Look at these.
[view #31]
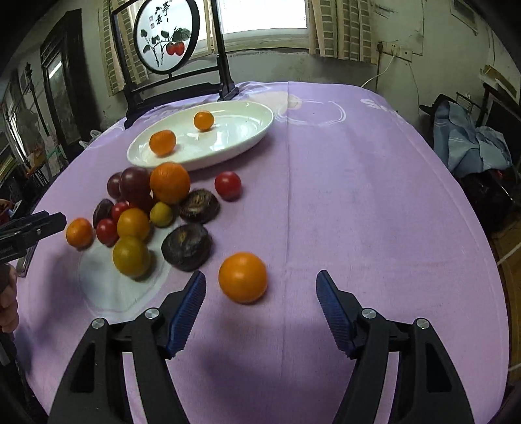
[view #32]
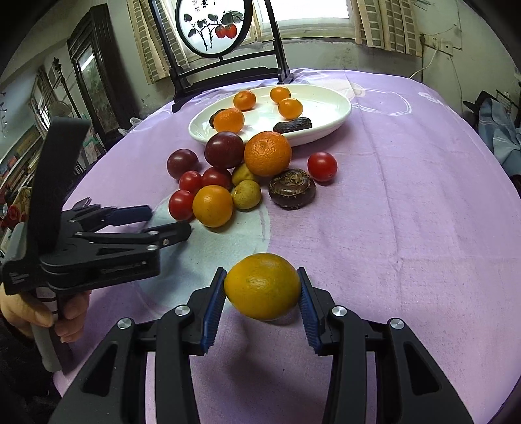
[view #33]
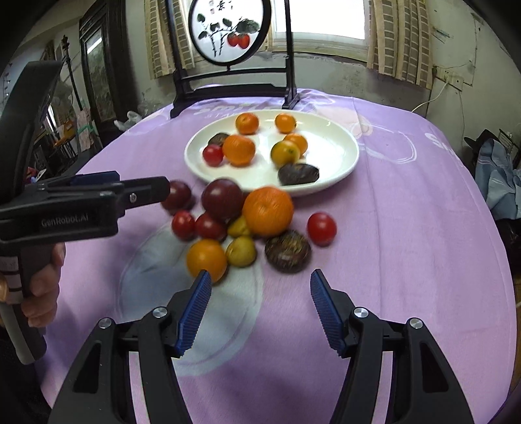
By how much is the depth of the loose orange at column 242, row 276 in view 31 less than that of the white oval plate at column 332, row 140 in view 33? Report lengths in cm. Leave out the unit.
17.8
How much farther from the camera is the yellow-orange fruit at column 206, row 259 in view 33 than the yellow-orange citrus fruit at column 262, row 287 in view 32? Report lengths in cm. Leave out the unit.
6.3
